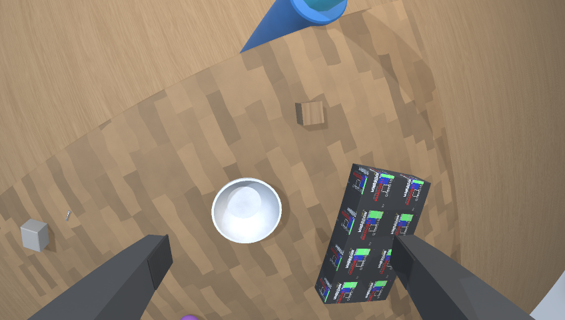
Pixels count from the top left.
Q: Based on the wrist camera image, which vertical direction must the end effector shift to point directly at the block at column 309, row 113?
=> up
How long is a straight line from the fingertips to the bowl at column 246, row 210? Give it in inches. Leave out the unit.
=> 12.6
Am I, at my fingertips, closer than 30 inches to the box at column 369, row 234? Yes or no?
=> yes
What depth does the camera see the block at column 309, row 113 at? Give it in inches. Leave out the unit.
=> 15.0
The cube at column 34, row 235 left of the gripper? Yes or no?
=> yes
